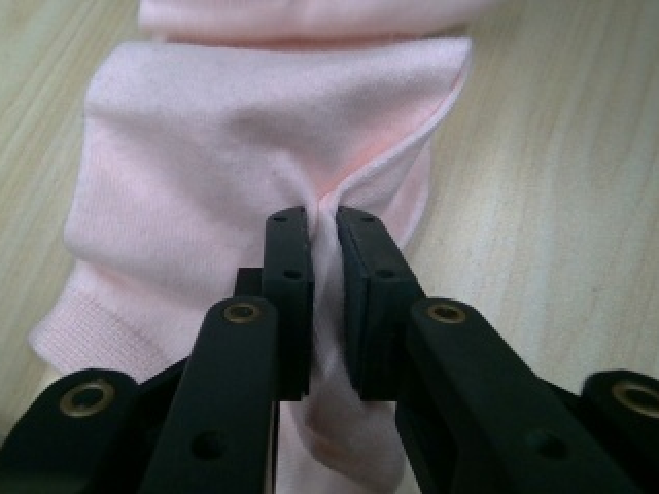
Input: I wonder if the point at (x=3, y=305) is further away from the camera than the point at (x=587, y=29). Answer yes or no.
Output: no
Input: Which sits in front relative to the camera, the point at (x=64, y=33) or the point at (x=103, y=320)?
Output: point at (x=103, y=320)
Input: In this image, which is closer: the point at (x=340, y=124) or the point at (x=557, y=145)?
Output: point at (x=340, y=124)
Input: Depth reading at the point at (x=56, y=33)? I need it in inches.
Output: 5.1
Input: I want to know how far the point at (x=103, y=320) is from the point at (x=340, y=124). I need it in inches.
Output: 2.6
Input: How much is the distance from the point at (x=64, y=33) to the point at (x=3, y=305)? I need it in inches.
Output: 3.3
